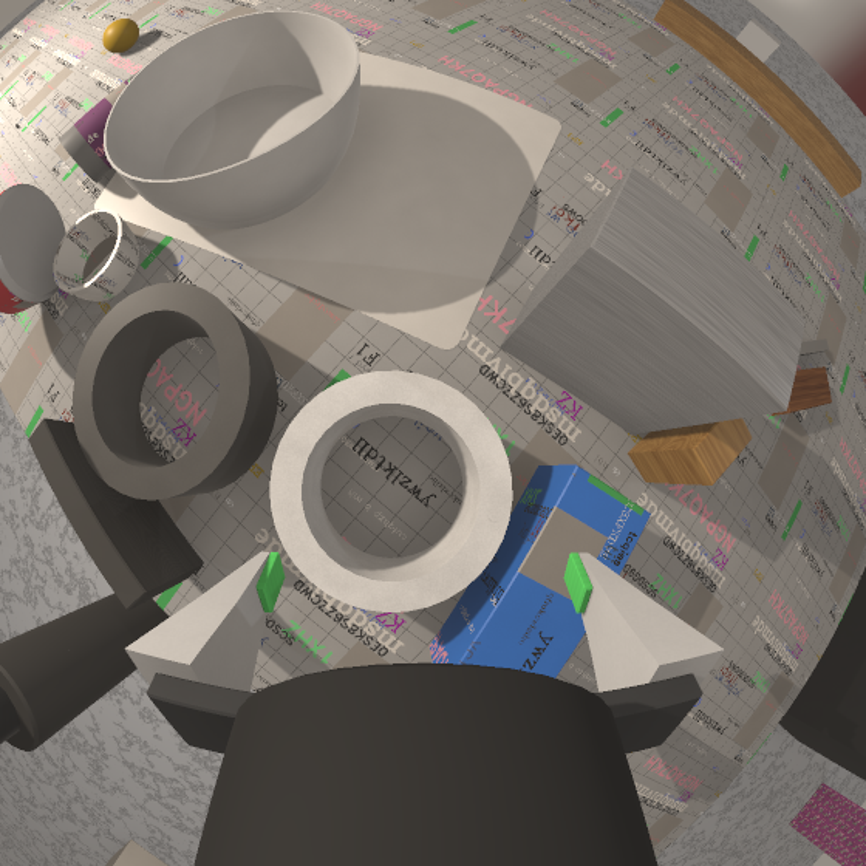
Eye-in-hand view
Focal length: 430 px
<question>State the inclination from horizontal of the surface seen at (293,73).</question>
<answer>around 73°</answer>
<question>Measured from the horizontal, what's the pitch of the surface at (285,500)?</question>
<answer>around 0°</answer>
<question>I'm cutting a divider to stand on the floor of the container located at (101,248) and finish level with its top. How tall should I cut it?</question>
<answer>around 1 inch</answer>
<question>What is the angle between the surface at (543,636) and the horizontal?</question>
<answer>around 0°</answer>
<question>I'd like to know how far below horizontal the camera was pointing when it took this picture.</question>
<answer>around 83°</answer>
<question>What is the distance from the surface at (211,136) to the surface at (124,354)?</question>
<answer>around 7 inches</answer>
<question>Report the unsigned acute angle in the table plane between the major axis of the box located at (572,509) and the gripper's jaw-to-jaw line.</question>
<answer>around 59°</answer>
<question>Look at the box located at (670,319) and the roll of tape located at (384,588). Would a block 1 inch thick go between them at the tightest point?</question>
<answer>yes</answer>
